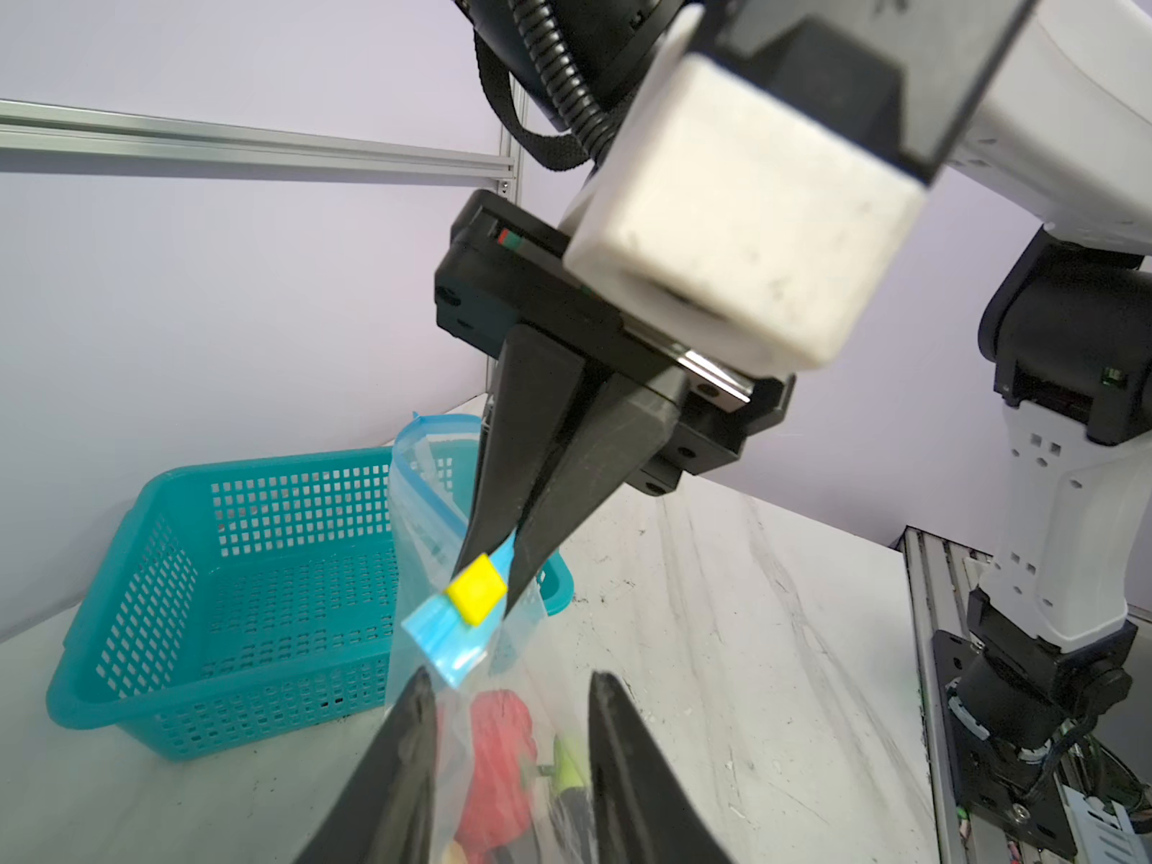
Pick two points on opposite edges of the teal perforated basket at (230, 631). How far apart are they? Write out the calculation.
Physical size ≈ 24.7 cm
Edge pixels: (208, 465), (235, 745)
Size in the image = √((235 - 208)² + (745 - 465)²) = 281 px
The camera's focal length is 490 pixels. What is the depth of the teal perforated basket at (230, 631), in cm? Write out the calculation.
Depth = focal length × physical size / size in the image = 490 × 24.7 / 281 = 43.1 cm
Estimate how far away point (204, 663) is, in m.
0.426
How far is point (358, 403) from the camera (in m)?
0.729
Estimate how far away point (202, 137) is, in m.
0.447
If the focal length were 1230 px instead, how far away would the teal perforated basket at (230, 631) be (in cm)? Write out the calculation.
Depth = focal length × physical size / size in the image = 1230 × 24.7 / 281 = 108.1 cm
